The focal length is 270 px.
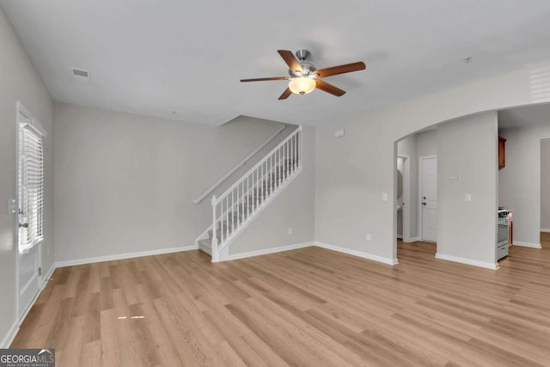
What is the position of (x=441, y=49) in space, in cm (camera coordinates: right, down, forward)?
(168, -135, 272)

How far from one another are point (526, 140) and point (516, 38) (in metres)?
4.98

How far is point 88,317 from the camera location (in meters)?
2.70

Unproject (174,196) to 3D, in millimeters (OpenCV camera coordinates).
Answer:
(-2015, 259, 5430)

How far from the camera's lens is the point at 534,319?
263 cm

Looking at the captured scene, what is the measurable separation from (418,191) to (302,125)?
3.27 meters

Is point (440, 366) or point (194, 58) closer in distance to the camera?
point (440, 366)

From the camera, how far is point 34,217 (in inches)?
124

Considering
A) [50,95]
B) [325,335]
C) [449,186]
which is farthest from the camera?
[449,186]

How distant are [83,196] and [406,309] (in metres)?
5.09

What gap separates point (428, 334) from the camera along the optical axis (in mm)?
2371

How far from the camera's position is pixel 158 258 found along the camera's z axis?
4914 millimetres

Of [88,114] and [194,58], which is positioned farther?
[88,114]

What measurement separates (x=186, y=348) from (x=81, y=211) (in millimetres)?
3616

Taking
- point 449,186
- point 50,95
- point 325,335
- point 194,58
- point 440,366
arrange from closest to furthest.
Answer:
point 440,366
point 325,335
point 194,58
point 50,95
point 449,186

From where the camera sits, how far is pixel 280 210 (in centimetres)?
559

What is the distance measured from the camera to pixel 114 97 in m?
4.13

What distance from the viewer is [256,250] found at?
17.0 ft

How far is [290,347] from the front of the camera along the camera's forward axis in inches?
86.2

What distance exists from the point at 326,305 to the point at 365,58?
8.92ft

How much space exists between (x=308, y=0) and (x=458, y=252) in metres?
4.70

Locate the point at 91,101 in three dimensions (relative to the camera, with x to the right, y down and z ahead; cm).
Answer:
(-296, -132, 435)

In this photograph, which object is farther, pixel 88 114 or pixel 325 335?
pixel 88 114
